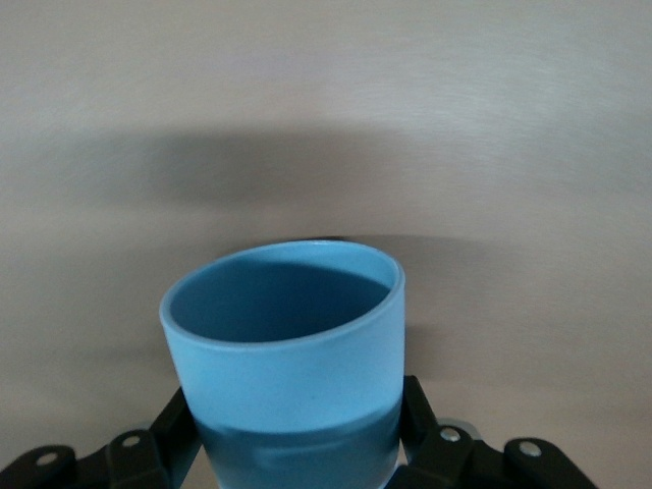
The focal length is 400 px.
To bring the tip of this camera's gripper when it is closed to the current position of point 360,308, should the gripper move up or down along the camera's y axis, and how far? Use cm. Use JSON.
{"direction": "up", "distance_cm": 3.6}

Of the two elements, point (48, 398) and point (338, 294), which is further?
point (48, 398)

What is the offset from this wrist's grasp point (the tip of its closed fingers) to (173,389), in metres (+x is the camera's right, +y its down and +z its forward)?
(-0.068, 0.013, 0.036)

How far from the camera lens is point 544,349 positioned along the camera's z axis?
0.179 m

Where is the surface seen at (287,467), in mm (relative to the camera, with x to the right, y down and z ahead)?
(-11, 59, 105)

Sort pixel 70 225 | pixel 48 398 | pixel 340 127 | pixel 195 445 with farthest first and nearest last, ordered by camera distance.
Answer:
pixel 48 398 > pixel 70 225 > pixel 340 127 > pixel 195 445

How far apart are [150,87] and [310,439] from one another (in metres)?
0.146

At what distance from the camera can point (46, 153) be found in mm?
171

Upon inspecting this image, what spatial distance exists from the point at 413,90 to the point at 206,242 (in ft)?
0.357

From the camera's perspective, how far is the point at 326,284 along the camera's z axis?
0.155 meters

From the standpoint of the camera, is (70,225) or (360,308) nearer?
(360,308)

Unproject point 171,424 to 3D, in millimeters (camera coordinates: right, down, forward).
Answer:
(-49, 55, 121)

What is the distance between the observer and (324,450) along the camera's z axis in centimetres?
10.5

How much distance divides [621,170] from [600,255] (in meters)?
0.035

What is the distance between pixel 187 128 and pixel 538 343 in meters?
0.181

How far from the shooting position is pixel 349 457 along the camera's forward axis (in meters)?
0.109

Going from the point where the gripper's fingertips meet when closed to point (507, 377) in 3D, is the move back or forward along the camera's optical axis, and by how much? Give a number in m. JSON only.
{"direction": "forward", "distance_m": 0.020}

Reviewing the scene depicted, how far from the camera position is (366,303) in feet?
0.488

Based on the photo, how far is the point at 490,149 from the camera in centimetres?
15.7

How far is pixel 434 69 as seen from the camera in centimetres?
15.1

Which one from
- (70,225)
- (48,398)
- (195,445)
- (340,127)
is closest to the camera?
(195,445)

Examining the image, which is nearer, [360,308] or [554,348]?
[360,308]

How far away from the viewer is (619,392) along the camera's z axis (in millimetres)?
182

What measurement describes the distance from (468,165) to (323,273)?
2.87 inches

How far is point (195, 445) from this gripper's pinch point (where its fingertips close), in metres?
0.046

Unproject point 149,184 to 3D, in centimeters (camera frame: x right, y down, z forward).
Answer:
(-7.8, -2.7, 17.2)

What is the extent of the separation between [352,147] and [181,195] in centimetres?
7.7
